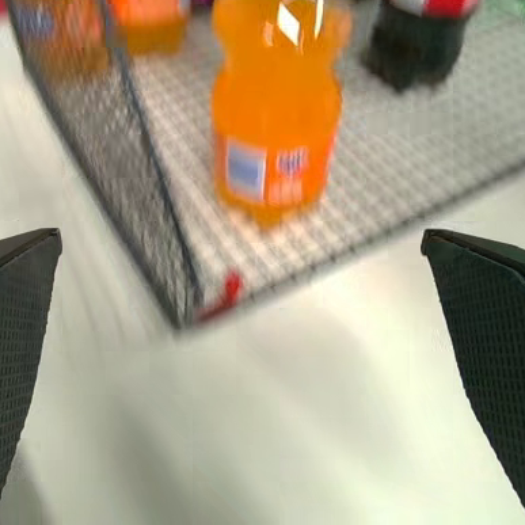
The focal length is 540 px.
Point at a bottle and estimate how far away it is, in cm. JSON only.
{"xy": [281, 78], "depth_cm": 22.3}
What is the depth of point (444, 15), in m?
0.326
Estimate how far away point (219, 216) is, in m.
0.311
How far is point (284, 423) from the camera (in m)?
0.229
